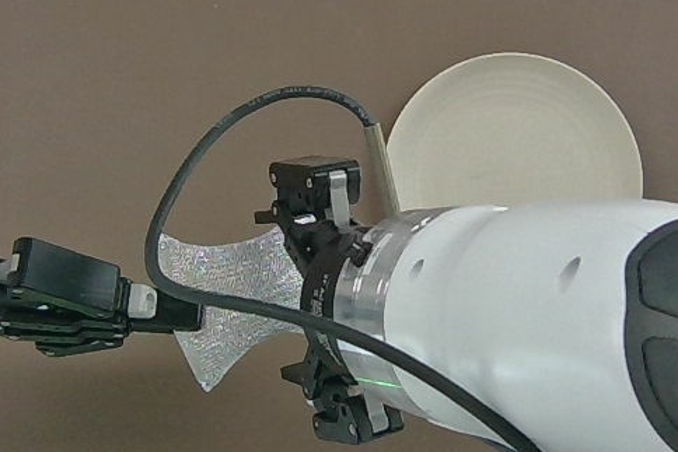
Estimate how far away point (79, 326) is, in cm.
51.3
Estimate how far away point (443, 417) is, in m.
0.361
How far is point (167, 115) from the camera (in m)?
0.871
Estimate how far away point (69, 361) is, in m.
0.843
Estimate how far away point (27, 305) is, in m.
0.502
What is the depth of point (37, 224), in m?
0.851
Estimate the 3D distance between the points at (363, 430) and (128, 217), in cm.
43.4
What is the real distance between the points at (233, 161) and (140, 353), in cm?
18.7
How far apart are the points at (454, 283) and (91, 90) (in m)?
0.627
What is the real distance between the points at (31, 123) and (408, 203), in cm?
34.8
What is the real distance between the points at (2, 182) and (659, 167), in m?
0.589
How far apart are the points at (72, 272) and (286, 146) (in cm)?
39.3
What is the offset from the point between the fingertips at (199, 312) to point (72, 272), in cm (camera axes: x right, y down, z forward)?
-5.8, -2.7, -4.7
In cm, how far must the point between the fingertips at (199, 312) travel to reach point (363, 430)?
12.0
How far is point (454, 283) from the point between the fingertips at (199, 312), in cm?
25.1
